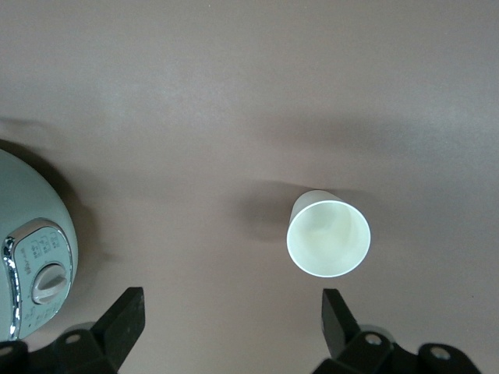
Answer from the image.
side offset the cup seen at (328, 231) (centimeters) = 9.9 right
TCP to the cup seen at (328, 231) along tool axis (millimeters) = 189
